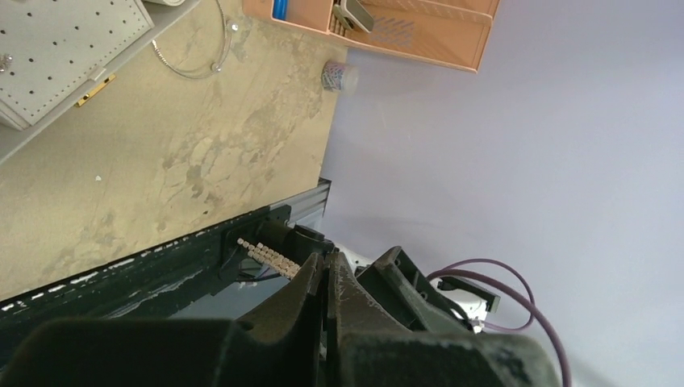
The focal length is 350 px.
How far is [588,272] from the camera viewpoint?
69.6 cm

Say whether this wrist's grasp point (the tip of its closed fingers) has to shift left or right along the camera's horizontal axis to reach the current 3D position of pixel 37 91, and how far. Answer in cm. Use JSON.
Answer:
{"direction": "left", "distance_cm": 16.7}

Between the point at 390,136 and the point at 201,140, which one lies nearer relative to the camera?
the point at 201,140

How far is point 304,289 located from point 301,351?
1.22 inches

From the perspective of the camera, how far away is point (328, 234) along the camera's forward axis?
91.2 cm

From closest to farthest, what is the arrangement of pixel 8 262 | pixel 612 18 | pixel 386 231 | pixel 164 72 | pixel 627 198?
pixel 8 262
pixel 164 72
pixel 612 18
pixel 627 198
pixel 386 231

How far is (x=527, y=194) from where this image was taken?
2.332 ft

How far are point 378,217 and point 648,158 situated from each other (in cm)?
53.5

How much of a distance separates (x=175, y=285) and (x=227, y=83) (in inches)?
10.92

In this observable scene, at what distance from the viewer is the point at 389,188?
2.701ft

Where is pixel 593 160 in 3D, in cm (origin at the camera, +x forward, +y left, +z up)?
(65.5, -47.0, 7.0)

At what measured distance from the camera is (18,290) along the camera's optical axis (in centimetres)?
29.3

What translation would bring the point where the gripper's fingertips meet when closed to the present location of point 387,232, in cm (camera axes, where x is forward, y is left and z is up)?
(69.9, -10.6, -6.2)

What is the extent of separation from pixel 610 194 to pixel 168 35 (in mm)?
767

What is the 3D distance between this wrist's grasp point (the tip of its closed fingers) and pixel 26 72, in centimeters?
19.5

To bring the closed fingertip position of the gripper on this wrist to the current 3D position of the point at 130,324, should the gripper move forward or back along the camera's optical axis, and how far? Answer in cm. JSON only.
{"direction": "back", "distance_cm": 11.6}

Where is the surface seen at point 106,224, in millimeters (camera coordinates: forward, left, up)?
(349, 245, -28)

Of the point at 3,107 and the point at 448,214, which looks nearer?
the point at 3,107

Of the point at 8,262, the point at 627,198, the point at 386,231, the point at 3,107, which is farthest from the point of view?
the point at 386,231

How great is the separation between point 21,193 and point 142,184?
10.8cm

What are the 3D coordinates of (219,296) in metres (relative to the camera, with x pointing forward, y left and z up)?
(0.571, 0.211, -0.165)

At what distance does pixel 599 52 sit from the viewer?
618 mm

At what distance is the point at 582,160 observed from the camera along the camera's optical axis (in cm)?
66.1

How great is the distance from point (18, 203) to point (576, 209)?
82.5 cm

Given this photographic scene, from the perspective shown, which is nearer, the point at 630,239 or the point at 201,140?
the point at 201,140

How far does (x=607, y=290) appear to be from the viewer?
2.263 feet

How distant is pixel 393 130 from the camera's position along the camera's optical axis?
791mm
